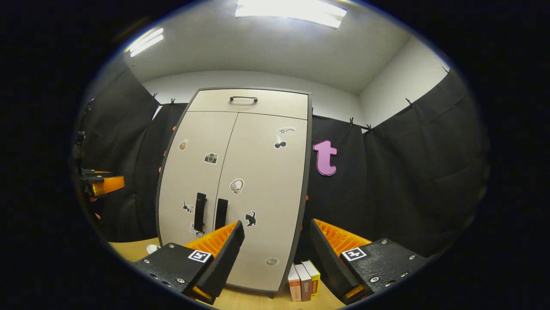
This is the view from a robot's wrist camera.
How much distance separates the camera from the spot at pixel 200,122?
About 48.6 centimeters.
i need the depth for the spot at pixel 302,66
About 158.8 centimeters.
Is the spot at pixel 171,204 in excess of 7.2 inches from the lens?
Yes.
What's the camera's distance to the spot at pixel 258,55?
About 138.6 centimeters.
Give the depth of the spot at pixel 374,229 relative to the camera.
About 67.2 centimeters.
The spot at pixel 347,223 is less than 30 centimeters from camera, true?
No.
